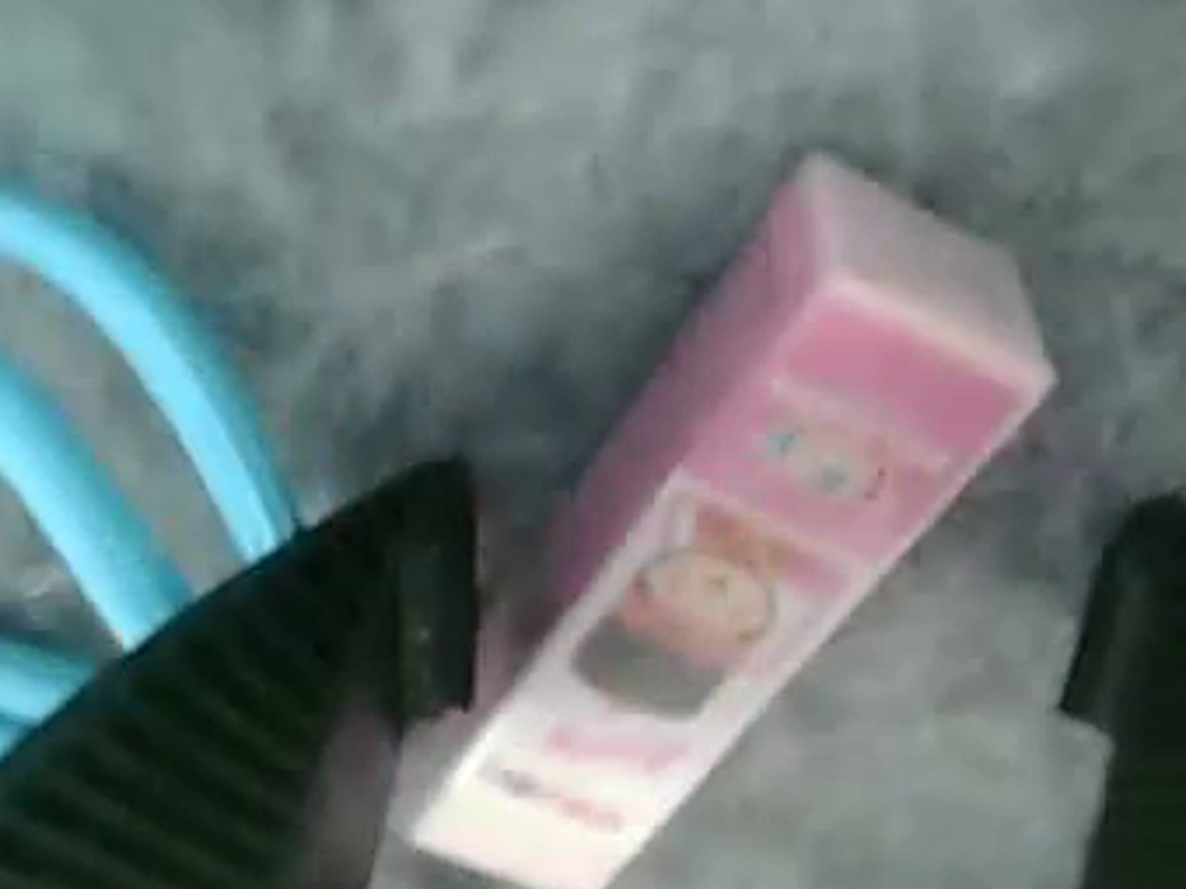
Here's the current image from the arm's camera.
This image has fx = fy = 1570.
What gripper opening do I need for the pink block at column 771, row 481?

0.8 inches

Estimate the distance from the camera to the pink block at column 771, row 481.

4.0 inches

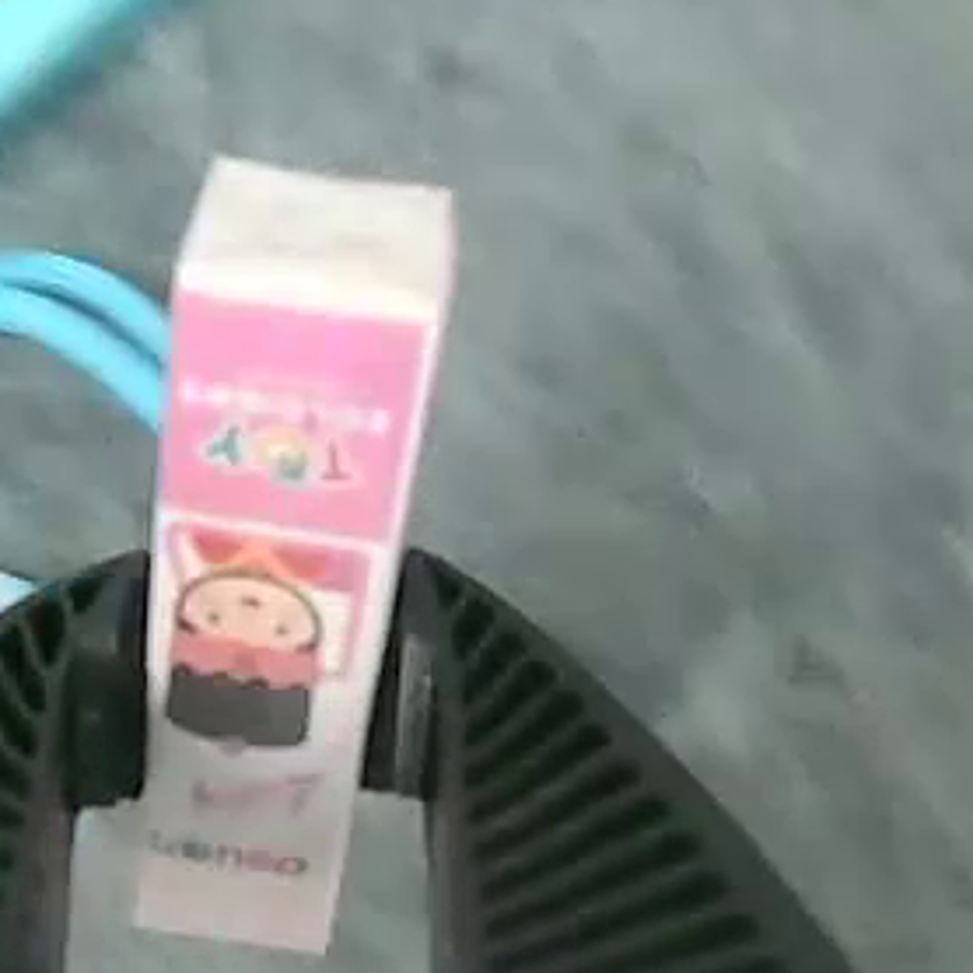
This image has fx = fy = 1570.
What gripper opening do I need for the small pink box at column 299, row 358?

0.7 inches

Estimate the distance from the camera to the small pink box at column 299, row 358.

4.0 inches

